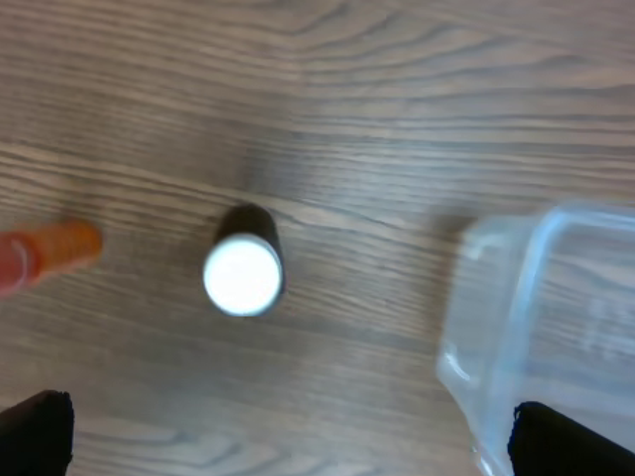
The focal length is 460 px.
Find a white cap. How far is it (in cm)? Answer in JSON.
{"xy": [242, 267], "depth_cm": 17.4}
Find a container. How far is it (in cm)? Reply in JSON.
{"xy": [591, 331], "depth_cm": 29.5}
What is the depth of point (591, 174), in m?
0.283
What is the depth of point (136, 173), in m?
0.278
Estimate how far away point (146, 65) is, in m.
0.271
